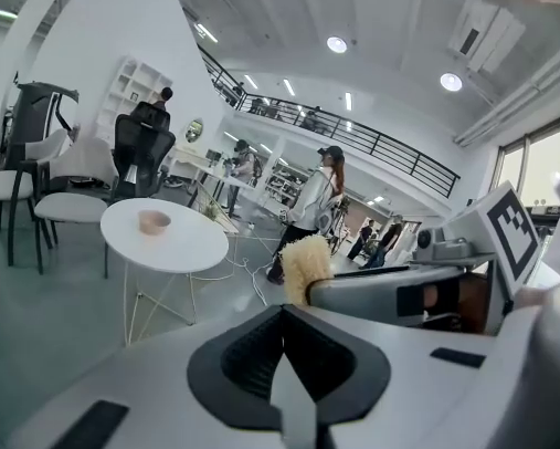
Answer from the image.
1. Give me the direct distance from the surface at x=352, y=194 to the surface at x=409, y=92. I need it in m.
3.64 meters
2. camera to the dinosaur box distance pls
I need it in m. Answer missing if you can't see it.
missing
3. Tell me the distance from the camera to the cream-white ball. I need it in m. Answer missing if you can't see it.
missing
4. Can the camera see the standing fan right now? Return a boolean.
false
